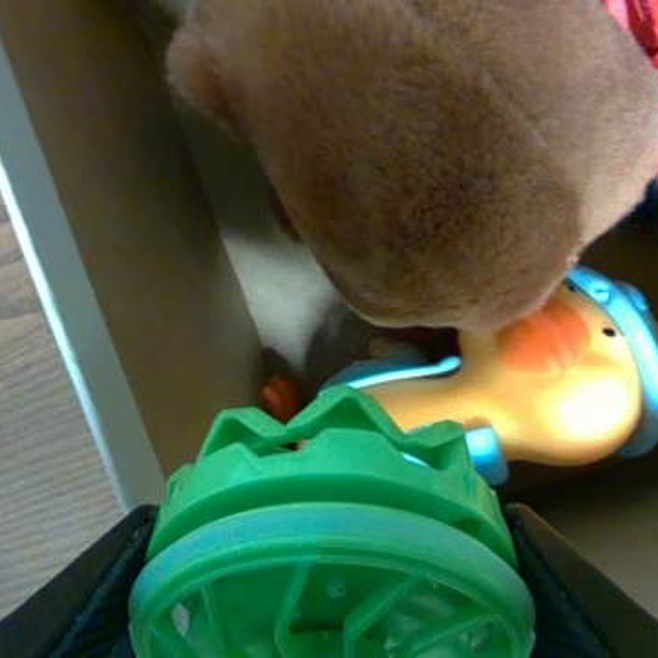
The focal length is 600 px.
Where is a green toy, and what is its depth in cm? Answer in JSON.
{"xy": [335, 554], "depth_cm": 6.7}
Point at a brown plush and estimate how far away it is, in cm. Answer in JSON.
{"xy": [448, 121], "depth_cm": 10.6}
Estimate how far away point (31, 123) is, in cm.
11.3
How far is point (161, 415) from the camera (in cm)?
12.0
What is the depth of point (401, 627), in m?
0.079
